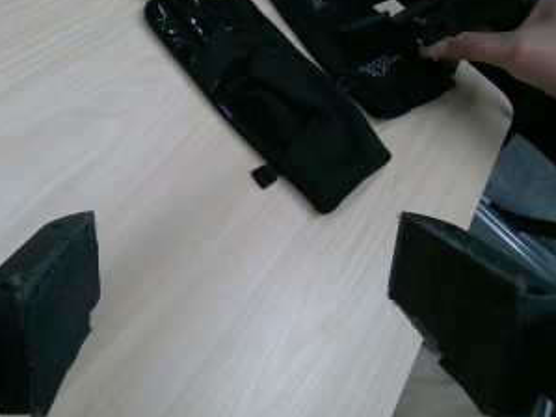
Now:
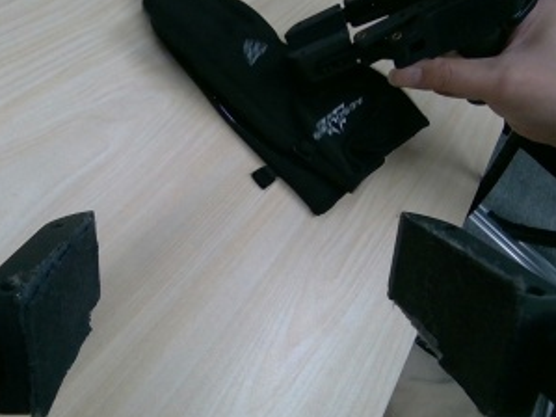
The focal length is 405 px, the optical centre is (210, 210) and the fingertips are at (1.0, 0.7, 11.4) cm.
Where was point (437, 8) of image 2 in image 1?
out of view
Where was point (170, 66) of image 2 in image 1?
[164, 57]
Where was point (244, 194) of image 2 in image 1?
[243, 193]
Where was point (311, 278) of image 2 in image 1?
[313, 281]
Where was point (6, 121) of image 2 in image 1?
out of view
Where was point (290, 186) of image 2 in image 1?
[292, 184]
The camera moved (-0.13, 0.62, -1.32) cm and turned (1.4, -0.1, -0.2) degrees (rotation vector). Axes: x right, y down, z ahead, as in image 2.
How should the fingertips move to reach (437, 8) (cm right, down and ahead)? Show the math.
Same point in image 1: out of view, so can't triangulate
Depth ≈ 21.4 cm
Right of the camera ≈ 12.2 cm
Down from the camera ≈ -10.8 cm
Offset = (right, down, depth) - fingertips = (12.2, -10.8, 21.4) - (1.0, 0.7, 11.4) = (11.2, -11.5, 10.0) cm
Between the fingers? no
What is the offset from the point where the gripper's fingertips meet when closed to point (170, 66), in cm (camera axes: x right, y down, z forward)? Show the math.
Same point in image 1: (164, 57)
Lens distortion: small
With the camera's turn undone = (164, 57) rotated by (-1.4, 0.1, 0.2) degrees = (166, 68)
Disparity in x = 166 - 170 = -4 px, too small to triangulate
Depth ≈ 29.2 cm
Right of the camera = (x - centre x) · depth / focal length = (170 - 210) · 29.2 / 405 = -2.9 cm
Down from the camera = (y - centre y) · depth / focal length = (66 - 210) · 29.2 / 405 = -10.4 cm
Offset = (right, down, depth) - fingertips = (-2.9, -10.4, 29.2) - (1.0, 0.7, 11.4) = (-3.9, -11.1, 17.8) cm
Between the fingers? no
